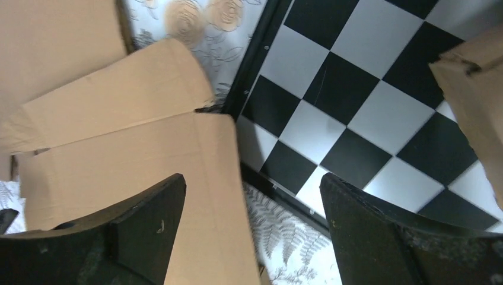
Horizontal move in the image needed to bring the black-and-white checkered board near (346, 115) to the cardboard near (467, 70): right.
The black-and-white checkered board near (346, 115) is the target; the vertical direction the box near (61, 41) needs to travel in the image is down.
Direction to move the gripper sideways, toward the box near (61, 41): left.
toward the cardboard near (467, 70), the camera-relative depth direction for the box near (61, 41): closer
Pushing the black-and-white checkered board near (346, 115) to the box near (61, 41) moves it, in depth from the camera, farther
